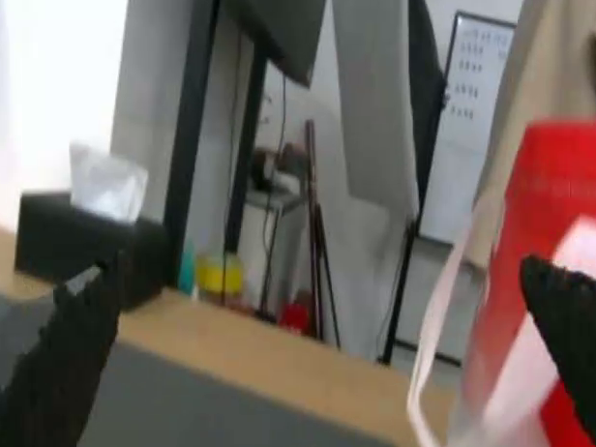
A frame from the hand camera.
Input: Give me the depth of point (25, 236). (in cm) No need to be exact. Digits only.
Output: 77
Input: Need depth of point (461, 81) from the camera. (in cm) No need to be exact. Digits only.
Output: 267
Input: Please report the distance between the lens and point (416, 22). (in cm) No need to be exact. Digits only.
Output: 163
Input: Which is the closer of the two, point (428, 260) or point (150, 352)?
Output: point (150, 352)
